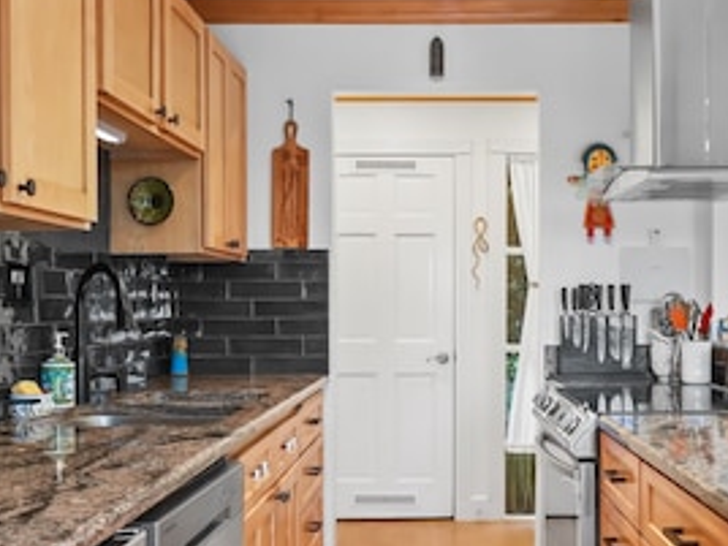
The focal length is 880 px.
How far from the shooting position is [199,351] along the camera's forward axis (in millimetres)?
3780

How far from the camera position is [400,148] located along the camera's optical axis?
16.0ft

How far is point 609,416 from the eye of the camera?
2286mm

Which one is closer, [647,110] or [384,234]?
[647,110]

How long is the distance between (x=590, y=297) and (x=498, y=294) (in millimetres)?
1318

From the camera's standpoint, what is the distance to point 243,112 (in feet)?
12.2

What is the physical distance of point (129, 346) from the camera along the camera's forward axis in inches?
127

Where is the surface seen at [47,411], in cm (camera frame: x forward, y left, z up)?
(244, 85, -38)

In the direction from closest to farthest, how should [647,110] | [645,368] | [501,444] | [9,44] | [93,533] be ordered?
[93,533] < [9,44] < [647,110] < [645,368] < [501,444]

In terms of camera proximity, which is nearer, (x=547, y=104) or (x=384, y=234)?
(x=547, y=104)

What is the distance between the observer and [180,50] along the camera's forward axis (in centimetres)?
296

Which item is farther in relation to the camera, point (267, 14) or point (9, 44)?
point (267, 14)

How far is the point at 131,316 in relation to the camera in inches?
122

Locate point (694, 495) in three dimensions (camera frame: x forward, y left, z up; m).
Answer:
(1.51, -0.59, -0.40)

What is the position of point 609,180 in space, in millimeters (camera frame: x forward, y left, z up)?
(3013, -862, 320)

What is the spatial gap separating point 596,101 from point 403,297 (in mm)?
1679

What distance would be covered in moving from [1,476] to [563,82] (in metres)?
2.79

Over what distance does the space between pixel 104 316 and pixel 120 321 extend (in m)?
0.11

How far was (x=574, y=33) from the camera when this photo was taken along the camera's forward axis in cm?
364

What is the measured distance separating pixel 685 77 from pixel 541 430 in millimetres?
1250

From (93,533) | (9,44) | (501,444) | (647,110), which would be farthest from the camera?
(501,444)

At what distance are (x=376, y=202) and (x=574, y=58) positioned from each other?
157 centimetres

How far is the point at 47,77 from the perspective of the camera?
1954 mm
